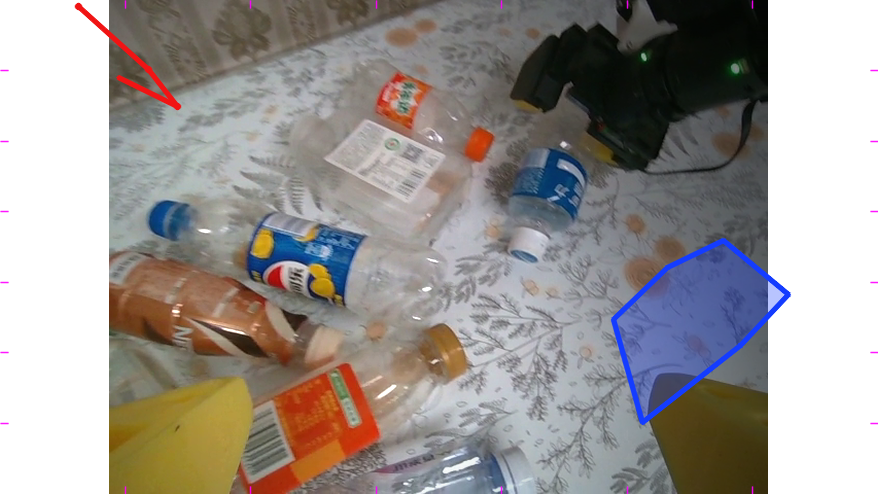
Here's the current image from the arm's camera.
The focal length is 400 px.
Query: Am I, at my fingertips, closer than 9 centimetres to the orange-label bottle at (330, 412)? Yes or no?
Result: No.
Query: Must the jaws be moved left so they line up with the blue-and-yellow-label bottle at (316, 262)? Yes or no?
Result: Yes.
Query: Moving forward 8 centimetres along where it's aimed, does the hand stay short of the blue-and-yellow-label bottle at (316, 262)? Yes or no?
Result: Yes.
